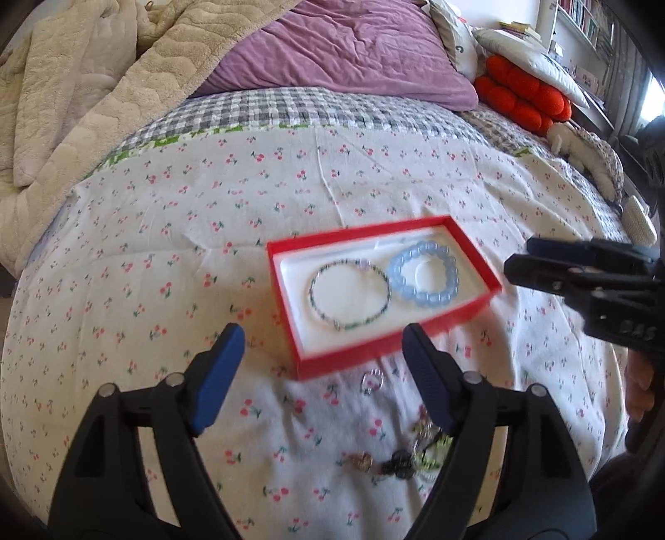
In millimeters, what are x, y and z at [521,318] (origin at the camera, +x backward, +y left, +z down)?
(-214, -221, 62)

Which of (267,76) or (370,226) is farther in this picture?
(267,76)

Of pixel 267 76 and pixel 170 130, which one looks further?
pixel 267 76

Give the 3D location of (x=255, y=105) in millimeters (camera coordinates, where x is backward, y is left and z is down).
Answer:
(-356, 109, -258)

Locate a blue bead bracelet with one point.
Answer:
(424, 274)

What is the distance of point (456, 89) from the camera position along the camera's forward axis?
0.523m

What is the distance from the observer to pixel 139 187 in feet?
0.920

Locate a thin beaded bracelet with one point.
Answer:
(350, 296)

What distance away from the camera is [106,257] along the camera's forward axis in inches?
8.44

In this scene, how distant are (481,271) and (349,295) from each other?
12.5 centimetres

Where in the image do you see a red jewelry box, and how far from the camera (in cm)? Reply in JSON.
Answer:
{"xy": [385, 291], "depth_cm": 18.8}

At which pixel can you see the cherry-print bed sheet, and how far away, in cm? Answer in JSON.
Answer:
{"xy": [166, 258], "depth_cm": 22.3}

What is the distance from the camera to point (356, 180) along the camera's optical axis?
32.5 cm

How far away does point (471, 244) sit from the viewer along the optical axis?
207 mm

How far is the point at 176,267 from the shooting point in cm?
21.7

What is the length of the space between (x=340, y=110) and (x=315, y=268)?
0.322 metres

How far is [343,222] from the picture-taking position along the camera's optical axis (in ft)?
0.867

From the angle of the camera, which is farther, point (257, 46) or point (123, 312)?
point (257, 46)

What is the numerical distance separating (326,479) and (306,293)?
0.460 ft

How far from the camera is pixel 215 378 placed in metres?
0.078

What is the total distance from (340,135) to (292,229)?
0.179 meters
